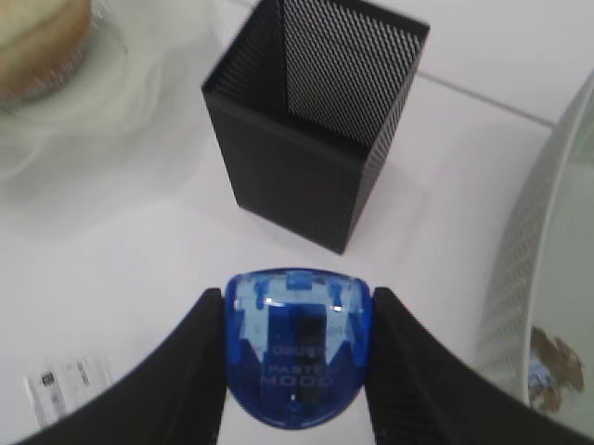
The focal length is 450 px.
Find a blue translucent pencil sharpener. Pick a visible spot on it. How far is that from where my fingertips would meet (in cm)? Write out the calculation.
Where the fingertips would meet: at (294, 300), depth ≈ 12.1 cm
Blue translucent pencil sharpener: at (297, 346), depth ≈ 10.4 cm
Forward = object depth - fingertip depth = 10.4 - 12.1 = -1.7 cm
Right of the fingertips ≈ 0.1 cm
Down from the fingertips ≈ 0.7 cm
Distance = √(forward² + right² + down²) = √((-1.7)² + 0.1² + 0.7²) = 1.8 cm
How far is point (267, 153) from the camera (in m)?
0.196
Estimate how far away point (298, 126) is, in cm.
29.0
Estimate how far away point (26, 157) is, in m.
0.286
